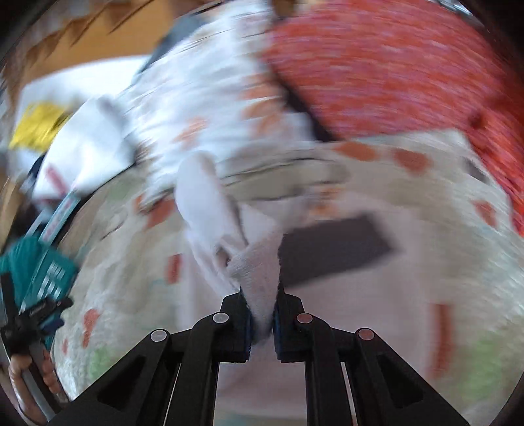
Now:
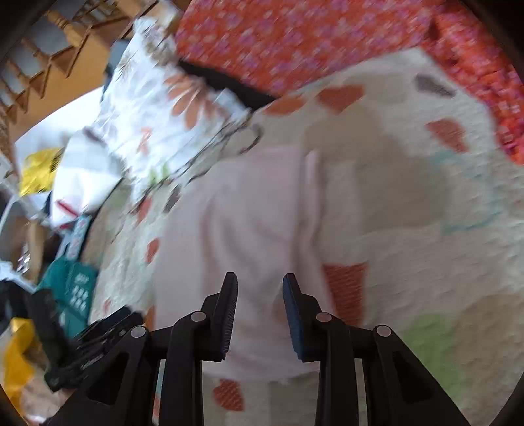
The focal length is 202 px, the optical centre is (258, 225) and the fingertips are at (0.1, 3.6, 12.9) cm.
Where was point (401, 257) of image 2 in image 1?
[465, 299]
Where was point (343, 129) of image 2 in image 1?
[421, 193]
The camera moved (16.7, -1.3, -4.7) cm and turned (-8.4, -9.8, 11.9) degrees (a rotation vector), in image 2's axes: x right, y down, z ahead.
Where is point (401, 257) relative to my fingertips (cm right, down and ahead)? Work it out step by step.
Match in image 1: (465, 299)
Lens distortion: too large to triangulate
Depth by eye ≈ 14.0 cm
Right of the camera ≈ 12.3 cm
Down from the camera ≈ 2.7 cm
Offset = (right, down, depth) − fingertips = (12.3, 2.7, 14.0) − (0.1, 3.6, 12.9) = (12.2, -0.9, 1.1) cm
Would closing now pinch that exact spot? no
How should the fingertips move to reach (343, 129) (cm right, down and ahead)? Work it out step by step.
Match in image 1: (421, 193)
Lens distortion: too large to triangulate
Depth by eye ≈ 23.1 cm
Right of the camera ≈ 11.4 cm
Down from the camera ≈ -12.8 cm
Offset = (right, down, depth) − fingertips = (11.4, -12.8, 23.1) − (0.1, 3.6, 12.9) = (11.3, -16.4, 10.2) cm
Would closing now pinch that exact spot? no
